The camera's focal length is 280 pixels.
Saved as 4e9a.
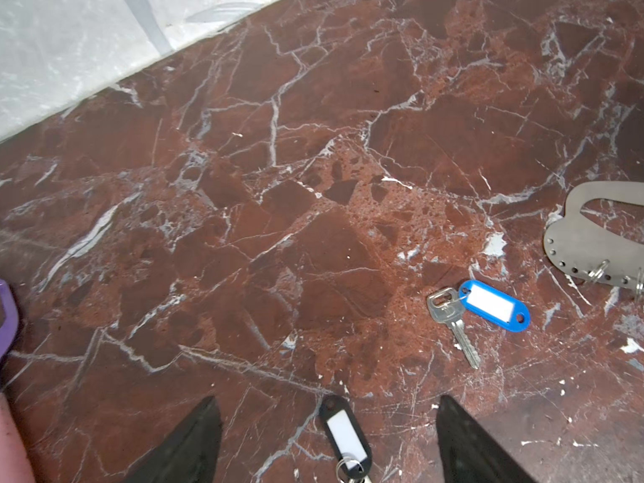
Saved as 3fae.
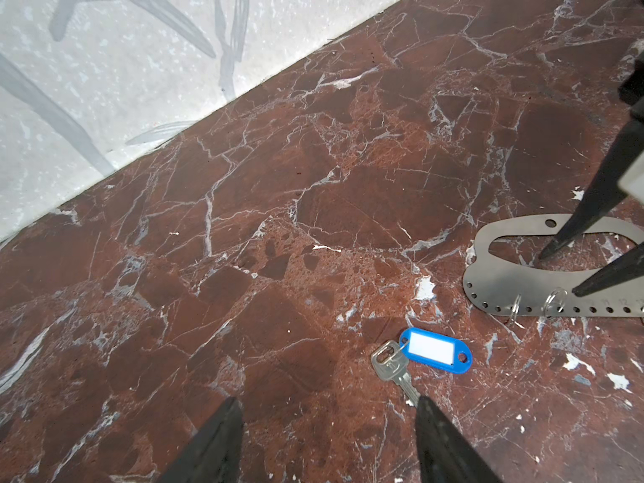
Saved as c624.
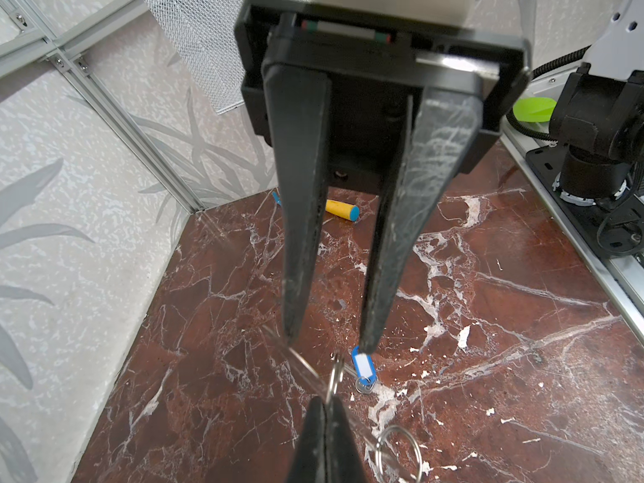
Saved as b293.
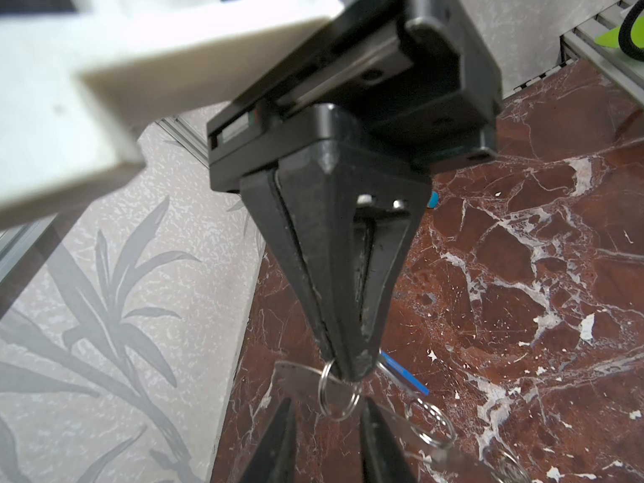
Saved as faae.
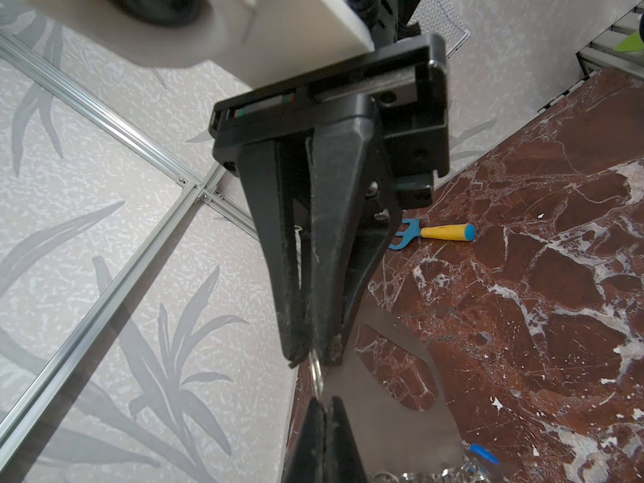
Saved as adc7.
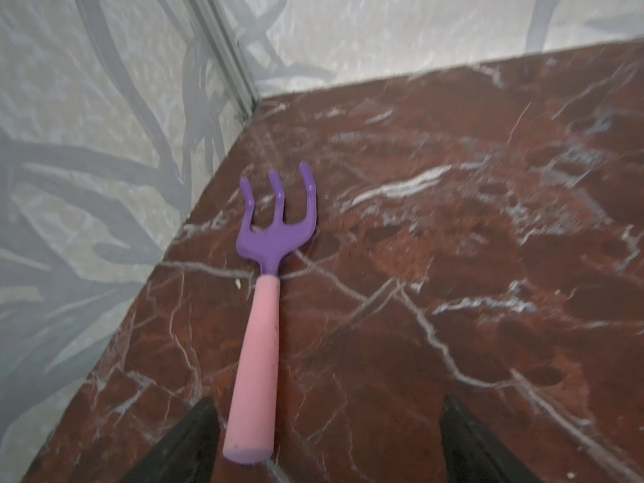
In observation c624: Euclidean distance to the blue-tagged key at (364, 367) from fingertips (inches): 10.5
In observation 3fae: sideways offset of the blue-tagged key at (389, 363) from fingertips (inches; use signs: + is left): -1.8
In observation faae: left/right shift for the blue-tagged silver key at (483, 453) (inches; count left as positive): -6.5
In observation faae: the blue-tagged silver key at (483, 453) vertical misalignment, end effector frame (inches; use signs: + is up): -8.7
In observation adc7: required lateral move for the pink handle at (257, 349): left
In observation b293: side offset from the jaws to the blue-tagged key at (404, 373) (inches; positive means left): -4.0
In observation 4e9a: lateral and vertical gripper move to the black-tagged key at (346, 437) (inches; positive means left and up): (-0.5, -4.0)
